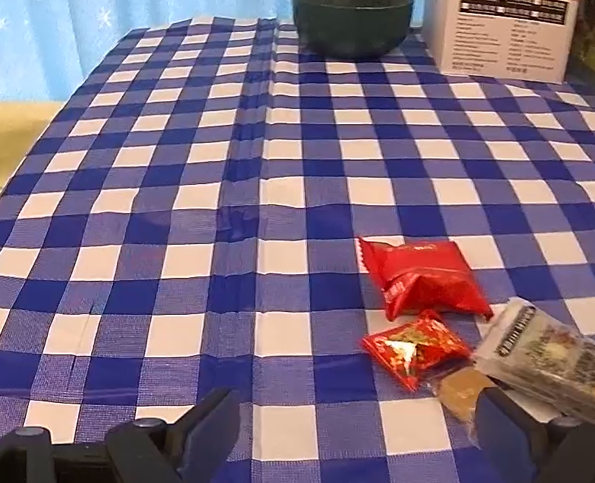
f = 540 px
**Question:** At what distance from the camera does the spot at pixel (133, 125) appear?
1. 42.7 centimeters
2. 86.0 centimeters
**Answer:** 1.

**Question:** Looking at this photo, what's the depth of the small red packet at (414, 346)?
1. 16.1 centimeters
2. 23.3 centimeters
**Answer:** 2.

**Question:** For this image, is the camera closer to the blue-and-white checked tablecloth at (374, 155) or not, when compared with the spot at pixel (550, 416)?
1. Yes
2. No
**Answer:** 2.

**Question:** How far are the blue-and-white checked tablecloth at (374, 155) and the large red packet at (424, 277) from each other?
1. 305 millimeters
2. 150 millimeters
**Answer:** 2.

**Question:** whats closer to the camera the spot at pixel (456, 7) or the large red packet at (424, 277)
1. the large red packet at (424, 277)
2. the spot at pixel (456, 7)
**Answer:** 1.

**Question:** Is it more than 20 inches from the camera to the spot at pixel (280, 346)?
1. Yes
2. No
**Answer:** 2.

